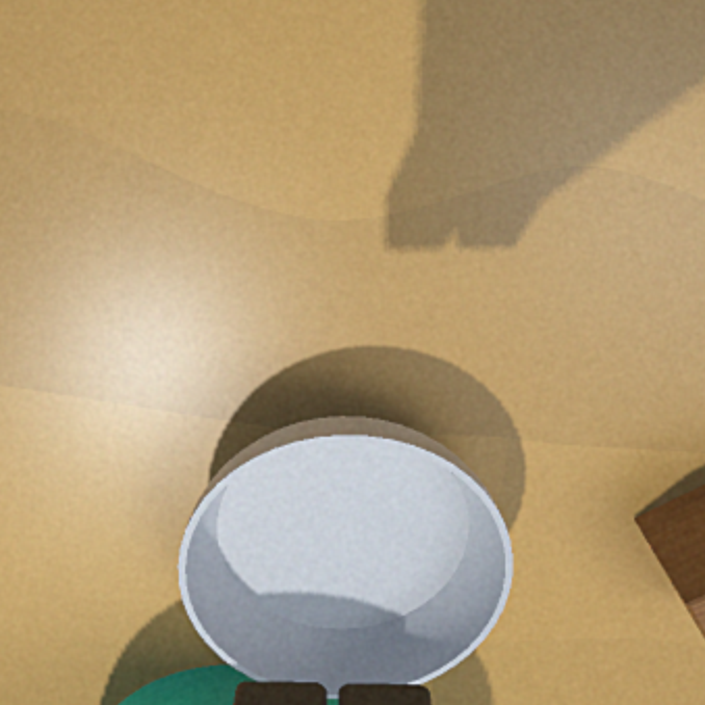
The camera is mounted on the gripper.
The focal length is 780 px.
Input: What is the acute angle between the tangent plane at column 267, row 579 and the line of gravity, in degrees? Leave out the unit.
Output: 90
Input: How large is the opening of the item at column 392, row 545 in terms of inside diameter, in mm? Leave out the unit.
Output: 55
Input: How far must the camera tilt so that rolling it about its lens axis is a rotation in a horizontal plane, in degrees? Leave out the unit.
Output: 25
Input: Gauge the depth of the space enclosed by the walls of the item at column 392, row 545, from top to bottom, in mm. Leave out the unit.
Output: 13
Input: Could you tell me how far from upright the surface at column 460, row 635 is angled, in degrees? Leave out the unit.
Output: 8
